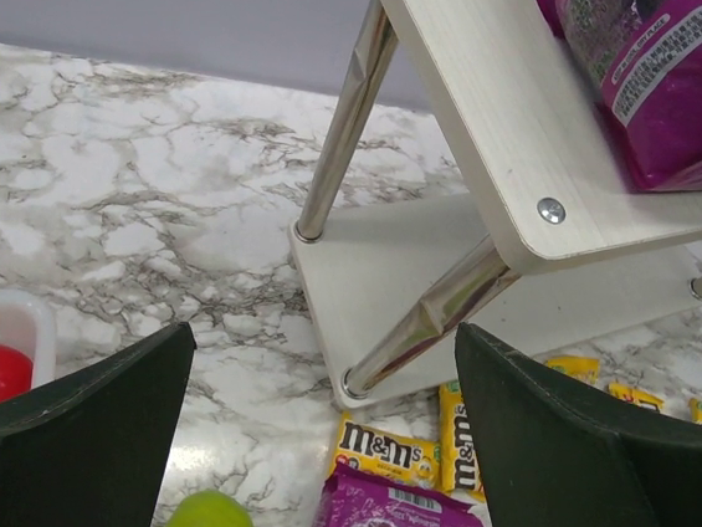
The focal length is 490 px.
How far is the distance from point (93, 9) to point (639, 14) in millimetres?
581

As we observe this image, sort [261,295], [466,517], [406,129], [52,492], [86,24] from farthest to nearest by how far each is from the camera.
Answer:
[406,129], [86,24], [261,295], [466,517], [52,492]

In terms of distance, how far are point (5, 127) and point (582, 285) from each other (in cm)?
66.8

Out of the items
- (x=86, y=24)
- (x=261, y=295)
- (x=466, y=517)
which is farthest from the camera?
(x=86, y=24)

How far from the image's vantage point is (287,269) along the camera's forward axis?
0.54 metres

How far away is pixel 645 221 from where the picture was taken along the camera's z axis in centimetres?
20.2

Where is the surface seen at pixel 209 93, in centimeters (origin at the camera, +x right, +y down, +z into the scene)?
(-18.2, -21.7, 62.4)

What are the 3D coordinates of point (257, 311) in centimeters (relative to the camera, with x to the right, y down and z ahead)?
(-9.8, 5.0, 50.9)

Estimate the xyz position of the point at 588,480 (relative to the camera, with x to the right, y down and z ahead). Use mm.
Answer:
(35, 32, 71)

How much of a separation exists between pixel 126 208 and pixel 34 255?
100mm

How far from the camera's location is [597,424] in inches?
2.92

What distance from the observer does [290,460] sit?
17.76 inches

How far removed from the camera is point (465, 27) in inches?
9.11

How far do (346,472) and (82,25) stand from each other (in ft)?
1.90

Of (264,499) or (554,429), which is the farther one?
(264,499)

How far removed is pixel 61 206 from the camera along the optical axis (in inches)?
19.80

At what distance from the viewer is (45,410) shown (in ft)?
0.27

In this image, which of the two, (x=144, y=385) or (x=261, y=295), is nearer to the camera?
(x=144, y=385)

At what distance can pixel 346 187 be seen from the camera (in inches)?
24.13

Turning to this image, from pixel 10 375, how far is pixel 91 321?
0.11m

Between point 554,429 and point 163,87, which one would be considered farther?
point 163,87

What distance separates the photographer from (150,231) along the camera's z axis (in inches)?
20.36

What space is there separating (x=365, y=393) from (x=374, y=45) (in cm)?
27.6
